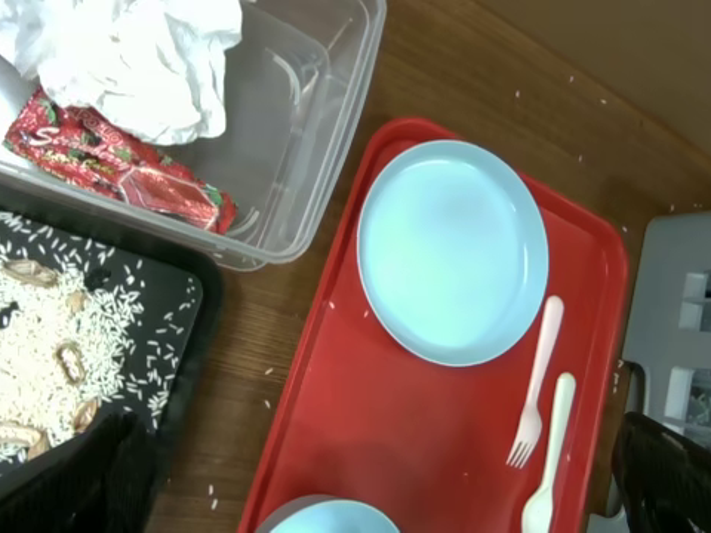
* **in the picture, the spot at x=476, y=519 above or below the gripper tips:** below
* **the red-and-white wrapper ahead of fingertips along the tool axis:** 232 mm
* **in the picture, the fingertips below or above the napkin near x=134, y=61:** below
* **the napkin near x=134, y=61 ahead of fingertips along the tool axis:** 237 mm
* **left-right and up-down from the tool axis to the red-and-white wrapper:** left by 168 mm / up by 3 mm
